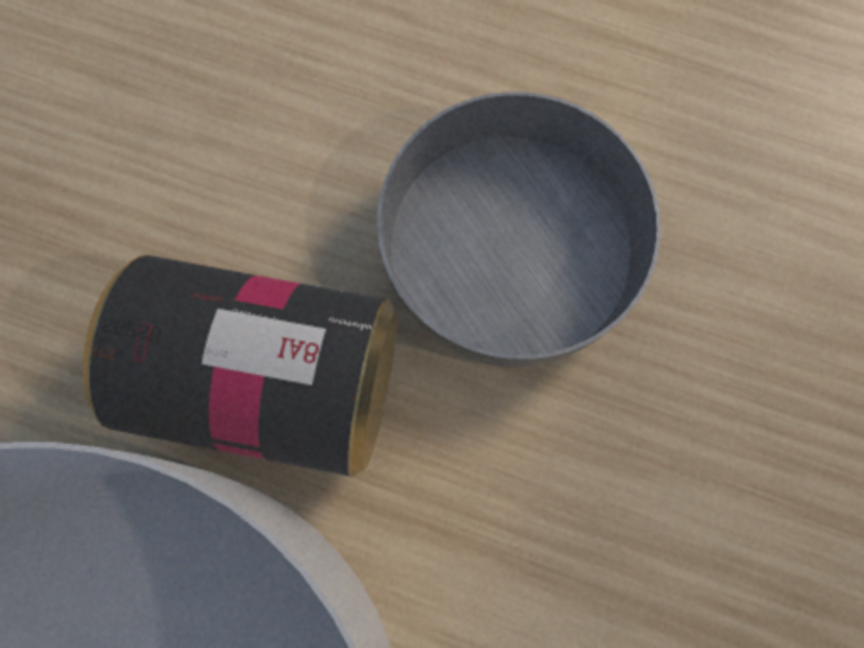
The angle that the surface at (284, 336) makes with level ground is 12°.
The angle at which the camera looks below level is 77°.
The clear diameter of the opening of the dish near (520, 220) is 11.9cm.
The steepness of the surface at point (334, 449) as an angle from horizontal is 52°.
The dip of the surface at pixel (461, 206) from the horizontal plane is 0°.
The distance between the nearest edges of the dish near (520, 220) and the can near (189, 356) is 0.5cm.
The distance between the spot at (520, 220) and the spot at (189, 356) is 16.8cm.
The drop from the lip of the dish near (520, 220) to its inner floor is 3.4cm.
